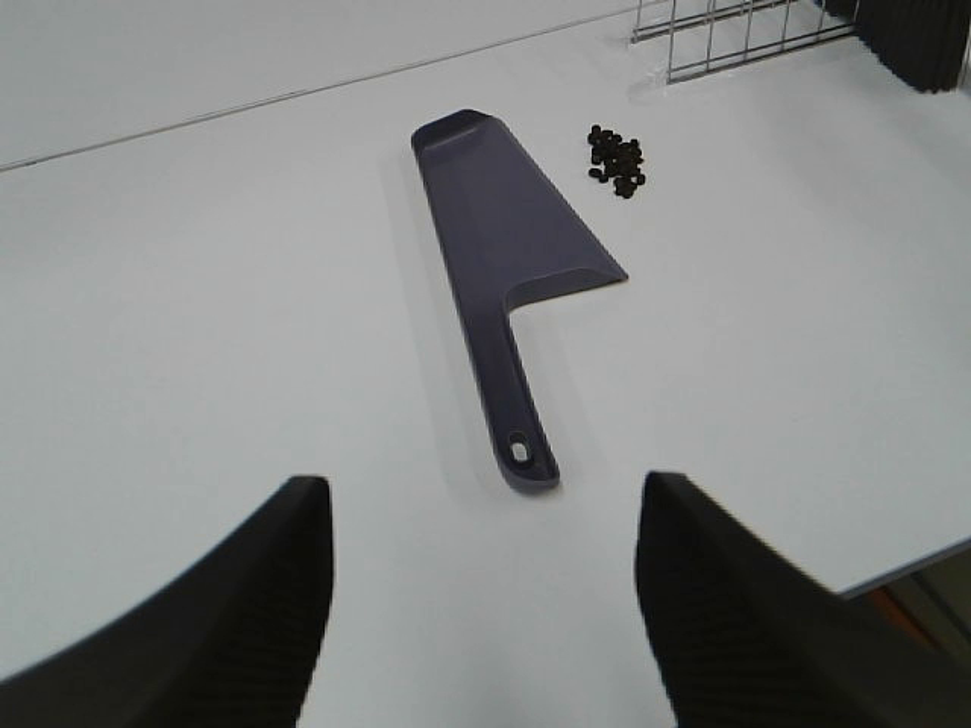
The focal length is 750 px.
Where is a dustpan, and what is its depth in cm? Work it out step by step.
Pixel: (501, 258)
Edges: (459, 313), (623, 269)
Apparent size = √((623 - 459)² + (313 - 269)²) = 170 px
True size ≈ 11.6 cm
Distance from the camera = focal length × true size / apparent size = 750 × 11.6 / 170 = 51.2 cm
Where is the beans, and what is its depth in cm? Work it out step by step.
Pixel: (618, 160)
Edges: (590, 162), (643, 160)
Apparent size = √((643 - 590)² + (162 - 160)²) = 53 px
True size ≈ 4.1 cm
Distance from the camera = focal length × true size / apparent size = 750 × 4.1 / 53 = 58.0 cm
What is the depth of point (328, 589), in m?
0.118
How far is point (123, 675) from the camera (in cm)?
6.7
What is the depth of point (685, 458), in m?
0.412
